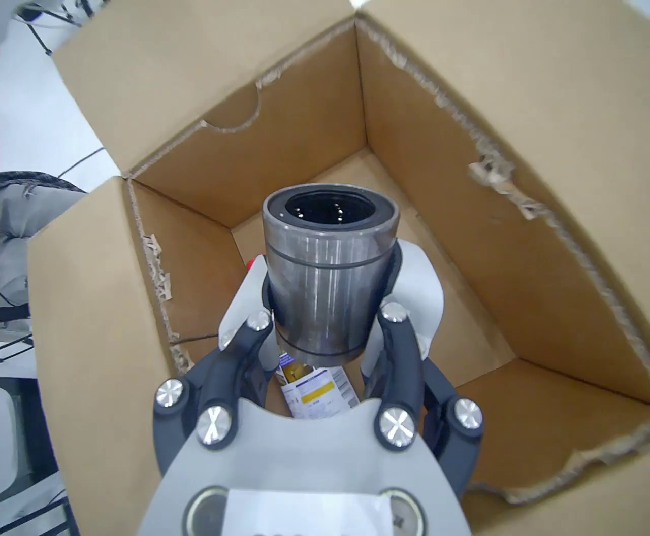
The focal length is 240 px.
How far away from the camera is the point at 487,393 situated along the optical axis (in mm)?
199

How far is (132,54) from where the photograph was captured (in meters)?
0.174

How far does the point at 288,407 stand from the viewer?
233 mm

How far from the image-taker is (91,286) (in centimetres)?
17.4

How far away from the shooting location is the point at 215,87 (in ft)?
0.591

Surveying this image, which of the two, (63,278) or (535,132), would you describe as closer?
(535,132)

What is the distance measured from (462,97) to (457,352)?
0.228 meters

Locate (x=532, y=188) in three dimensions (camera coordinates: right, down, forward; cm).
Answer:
(11.1, -3.8, 11.8)

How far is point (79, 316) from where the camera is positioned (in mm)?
171

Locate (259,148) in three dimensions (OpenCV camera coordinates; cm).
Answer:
(-5.8, -11.1, 23.6)

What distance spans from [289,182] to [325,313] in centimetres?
24.4

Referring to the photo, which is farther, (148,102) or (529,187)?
(148,102)

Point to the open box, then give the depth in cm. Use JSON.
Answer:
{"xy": [508, 127], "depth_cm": 12.0}

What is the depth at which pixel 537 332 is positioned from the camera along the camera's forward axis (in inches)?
6.88

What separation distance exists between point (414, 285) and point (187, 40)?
238 mm

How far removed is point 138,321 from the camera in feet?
0.526

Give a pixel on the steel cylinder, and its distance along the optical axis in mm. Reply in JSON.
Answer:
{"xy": [330, 274], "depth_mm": 84}

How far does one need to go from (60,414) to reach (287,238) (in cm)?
22.2
